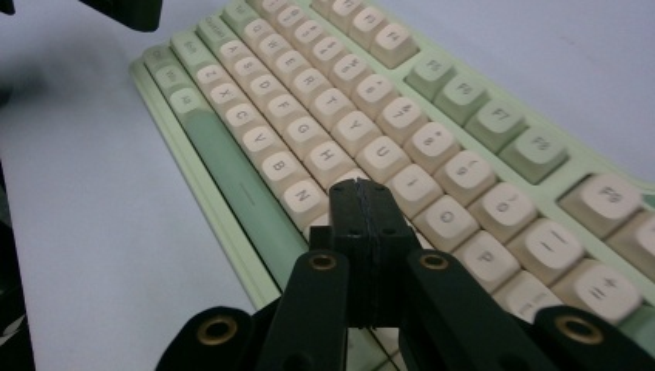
Which object lies further away from the lens, the point at (90, 88) or the long green spacebar at pixel (232, 175)?
The point at (90, 88).
Please compute the straight-line distance between the point at (257, 245) and the point at (144, 269).
Approximately 3 inches.
Tell me the distance between the point at (37, 139) and the long green spacebar at pixel (232, 175).
Approximately 6 inches.
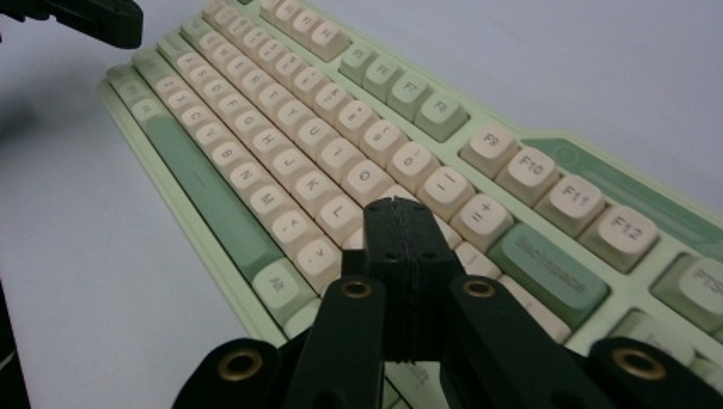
Which object lies further away from the lens, the keyboard at pixel (282, 135) or the point at (488, 208)?
The keyboard at pixel (282, 135).
Please compute the straight-line distance between the keyboard at pixel (282, 135) and the point at (40, 285).
Approximately 6 inches.
Tell me the distance between the point at (488, 208) and the point at (220, 183).
Approximately 5 inches.
